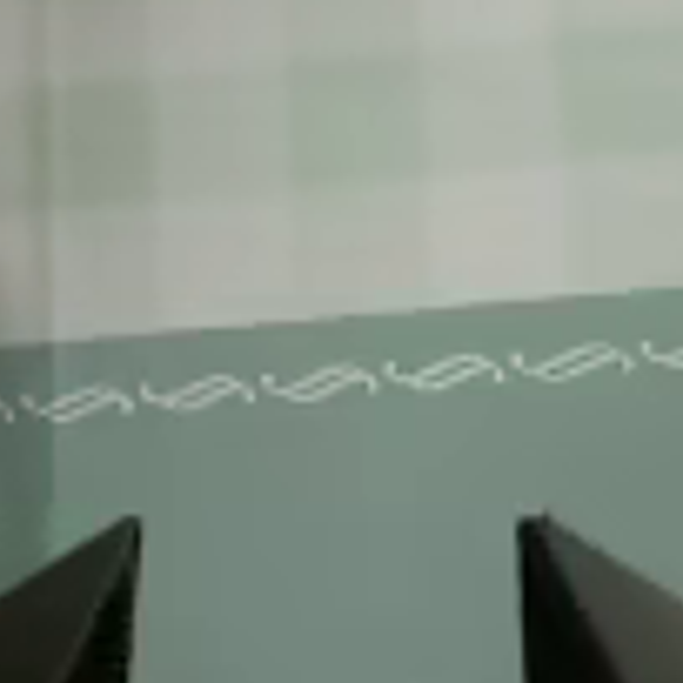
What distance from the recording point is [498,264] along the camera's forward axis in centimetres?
44.1

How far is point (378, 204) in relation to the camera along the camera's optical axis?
1.473 ft

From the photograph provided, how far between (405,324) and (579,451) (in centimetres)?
6.0

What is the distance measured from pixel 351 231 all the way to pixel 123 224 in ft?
0.226

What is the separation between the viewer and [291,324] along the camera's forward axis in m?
0.444

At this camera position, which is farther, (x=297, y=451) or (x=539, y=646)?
(x=297, y=451)

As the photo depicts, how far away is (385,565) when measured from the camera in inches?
16.89

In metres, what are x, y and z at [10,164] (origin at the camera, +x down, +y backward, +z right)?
(-0.054, -0.466, -0.102)

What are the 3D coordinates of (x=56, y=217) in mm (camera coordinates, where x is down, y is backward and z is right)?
(-37, -461, -86)

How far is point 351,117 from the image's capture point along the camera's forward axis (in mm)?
455

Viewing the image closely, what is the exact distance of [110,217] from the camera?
0.459 meters

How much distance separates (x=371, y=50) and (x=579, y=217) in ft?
0.265

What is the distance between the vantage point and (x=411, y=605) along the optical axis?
42.6cm

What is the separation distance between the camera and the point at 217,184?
0.456m

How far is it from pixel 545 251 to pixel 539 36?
0.066 m

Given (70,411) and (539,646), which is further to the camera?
(70,411)

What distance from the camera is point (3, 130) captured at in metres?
0.469

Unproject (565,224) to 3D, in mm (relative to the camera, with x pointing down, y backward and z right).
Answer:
(-34, -441, 64)

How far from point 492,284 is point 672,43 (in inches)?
3.51

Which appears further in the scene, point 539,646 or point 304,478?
point 304,478

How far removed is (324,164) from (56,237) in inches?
3.30
